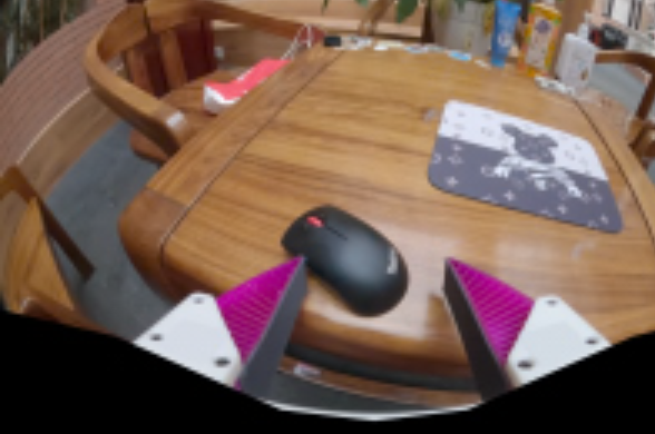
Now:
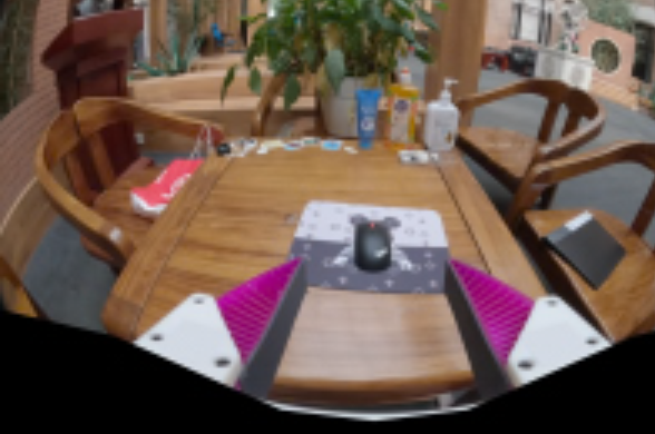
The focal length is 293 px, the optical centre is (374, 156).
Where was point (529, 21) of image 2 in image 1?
[621, 4]
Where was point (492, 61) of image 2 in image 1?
hidden
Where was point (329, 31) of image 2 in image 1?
out of view
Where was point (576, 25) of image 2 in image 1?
out of view
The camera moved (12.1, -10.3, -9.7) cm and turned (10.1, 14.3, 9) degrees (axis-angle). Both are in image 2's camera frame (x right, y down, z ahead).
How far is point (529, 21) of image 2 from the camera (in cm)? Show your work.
Same point in image 1: (621, 4)
Lens distortion: too large to triangulate
Depth by eye ≈ 559.8 cm
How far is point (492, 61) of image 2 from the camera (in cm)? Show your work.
Same point in image 1: hidden, so can't triangulate
Depth by eye ≈ 584.0 cm
